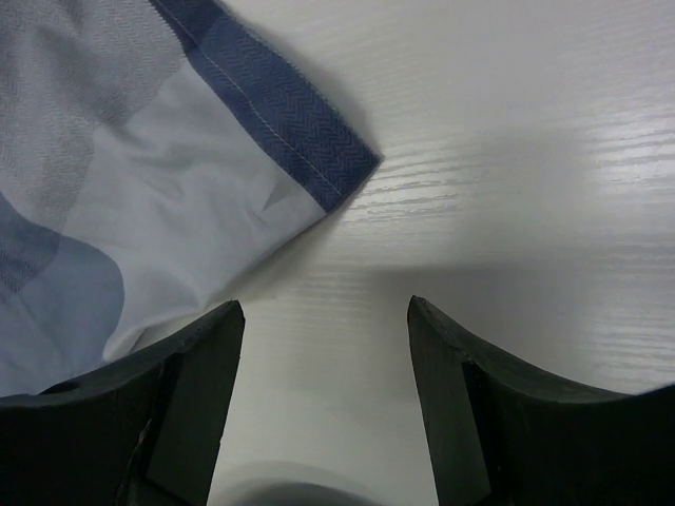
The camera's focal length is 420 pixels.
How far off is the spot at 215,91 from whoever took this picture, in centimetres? 20.0 cm
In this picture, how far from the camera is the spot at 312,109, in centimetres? 17.7 cm
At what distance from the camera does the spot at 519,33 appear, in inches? 5.7 in
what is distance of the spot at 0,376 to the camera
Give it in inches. 12.3 in
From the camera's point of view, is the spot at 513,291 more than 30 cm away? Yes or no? no
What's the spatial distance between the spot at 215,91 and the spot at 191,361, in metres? 0.148 m
